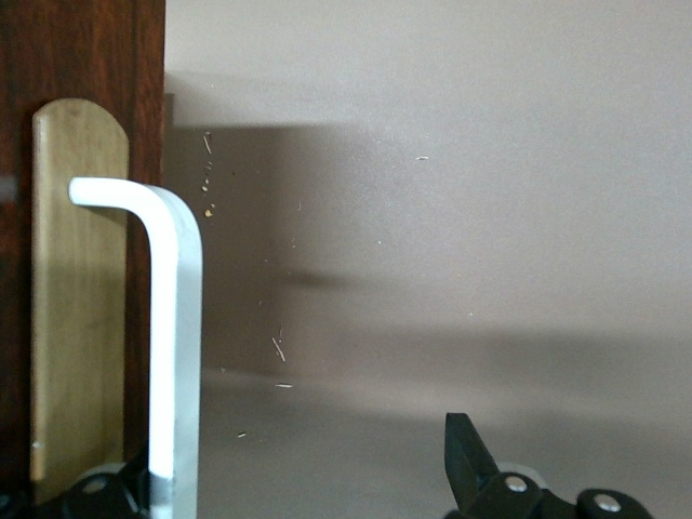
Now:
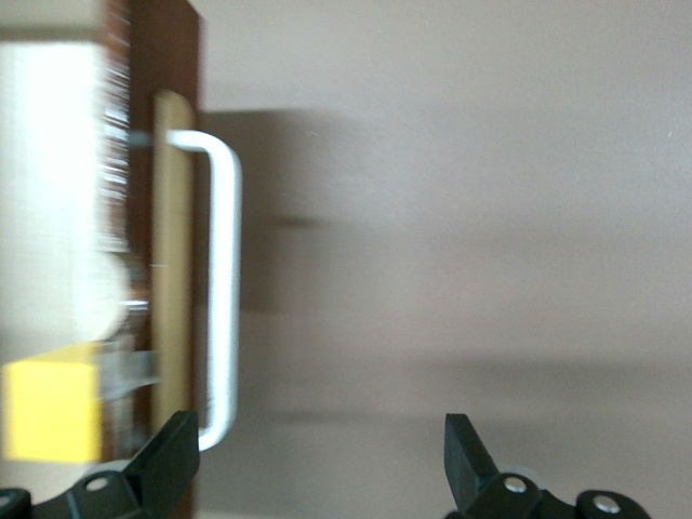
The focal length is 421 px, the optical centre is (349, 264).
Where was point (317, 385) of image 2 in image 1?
[417, 504]
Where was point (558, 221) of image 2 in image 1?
out of view
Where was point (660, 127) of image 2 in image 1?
out of view
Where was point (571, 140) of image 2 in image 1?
out of view
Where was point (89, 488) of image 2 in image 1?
on the gripper
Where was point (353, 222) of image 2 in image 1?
[480, 285]
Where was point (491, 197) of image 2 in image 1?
out of view
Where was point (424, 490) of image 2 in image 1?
out of view
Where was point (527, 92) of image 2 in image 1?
out of view
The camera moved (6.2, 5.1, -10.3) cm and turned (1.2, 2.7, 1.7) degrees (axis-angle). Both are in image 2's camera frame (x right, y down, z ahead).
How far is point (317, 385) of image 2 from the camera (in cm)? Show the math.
Same point in image 1: (417, 504)
Lens distortion: small
Corrected for the turn = (417, 504) rotated by (-1.2, -2.7, -1.7) degrees = (405, 512)
Parallax in y = 512 - 385 = 127 px
Pixels from centre = 512 - 264 = 248 px
Depth = (focal length * move down - pixels from centre * move ahead) / parallax = (421 * 5.1 - 248 * (-10.3)) / 127 = (2147.1 - (-2554.4)) / 127 = 4701.5 / 127 = 37.0 cm
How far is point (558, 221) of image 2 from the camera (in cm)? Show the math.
Same point in image 1: out of view, so can't triangulate
Estimated depth ≈ 32.4 cm
